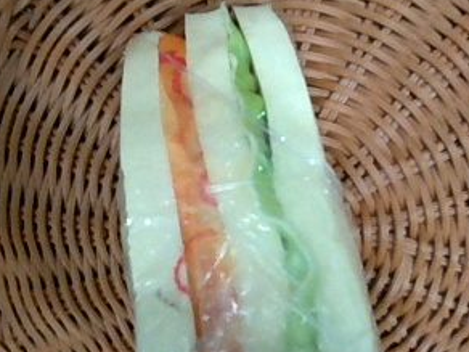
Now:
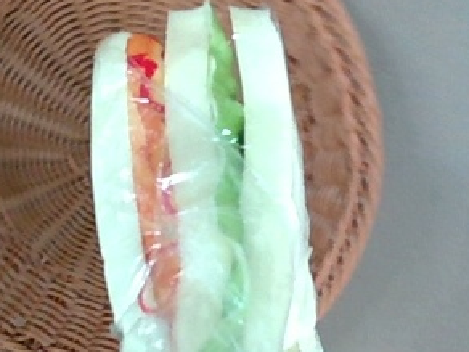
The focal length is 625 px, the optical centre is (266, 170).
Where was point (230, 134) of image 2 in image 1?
moved
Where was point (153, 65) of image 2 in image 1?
moved
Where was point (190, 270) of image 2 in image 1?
moved
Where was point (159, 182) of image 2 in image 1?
moved
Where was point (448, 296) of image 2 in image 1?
out of view
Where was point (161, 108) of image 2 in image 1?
moved
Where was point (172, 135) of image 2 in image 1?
moved
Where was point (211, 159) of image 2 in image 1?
moved
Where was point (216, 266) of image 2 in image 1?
moved
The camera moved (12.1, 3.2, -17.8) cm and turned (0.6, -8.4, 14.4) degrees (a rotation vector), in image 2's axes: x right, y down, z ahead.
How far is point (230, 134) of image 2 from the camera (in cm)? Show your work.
Same point in image 1: it moved, so can't triangulate
Estimated depth: about 14.8 cm
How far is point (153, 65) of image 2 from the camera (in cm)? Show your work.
Same point in image 1: it moved, so can't triangulate
Estimated depth: about 15.2 cm
